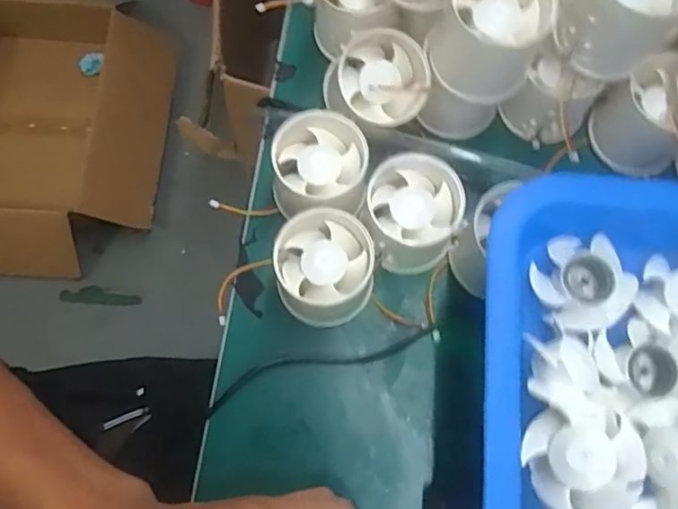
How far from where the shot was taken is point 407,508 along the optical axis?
1.058 feet

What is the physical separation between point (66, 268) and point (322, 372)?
87.8cm

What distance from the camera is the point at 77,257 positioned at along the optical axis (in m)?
1.07

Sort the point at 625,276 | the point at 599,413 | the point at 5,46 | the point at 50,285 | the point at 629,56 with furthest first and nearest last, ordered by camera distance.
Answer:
1. the point at 5,46
2. the point at 50,285
3. the point at 629,56
4. the point at 625,276
5. the point at 599,413

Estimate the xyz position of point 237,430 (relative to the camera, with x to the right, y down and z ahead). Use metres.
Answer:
(-0.055, 0.096, 0.332)

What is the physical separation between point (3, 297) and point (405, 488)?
0.97m

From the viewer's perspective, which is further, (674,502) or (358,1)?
(358,1)

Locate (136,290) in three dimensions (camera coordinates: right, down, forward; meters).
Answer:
(-0.369, 0.065, 1.106)

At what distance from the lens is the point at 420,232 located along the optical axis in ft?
1.07

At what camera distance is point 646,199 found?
27.3 cm

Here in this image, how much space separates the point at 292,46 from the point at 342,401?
22.9 cm

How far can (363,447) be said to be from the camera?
32.9 cm

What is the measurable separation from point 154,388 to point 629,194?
0.39 metres

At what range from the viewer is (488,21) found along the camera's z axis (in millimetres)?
298

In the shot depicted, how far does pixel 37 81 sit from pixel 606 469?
1277 mm

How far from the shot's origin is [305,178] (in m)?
0.34

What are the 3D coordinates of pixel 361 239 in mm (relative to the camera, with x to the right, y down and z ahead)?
(12, -8, 315)

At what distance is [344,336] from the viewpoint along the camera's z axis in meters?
0.35

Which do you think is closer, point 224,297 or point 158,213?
point 224,297

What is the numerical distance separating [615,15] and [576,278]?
139 mm

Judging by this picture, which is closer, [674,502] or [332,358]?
[674,502]

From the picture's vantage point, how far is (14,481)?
0.974ft

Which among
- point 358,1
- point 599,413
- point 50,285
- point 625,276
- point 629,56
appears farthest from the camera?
point 50,285
